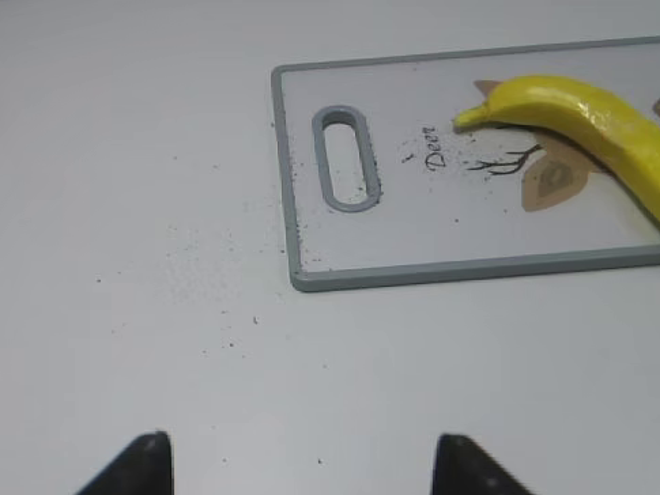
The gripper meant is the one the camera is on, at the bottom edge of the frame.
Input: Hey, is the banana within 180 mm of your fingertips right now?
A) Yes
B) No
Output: B
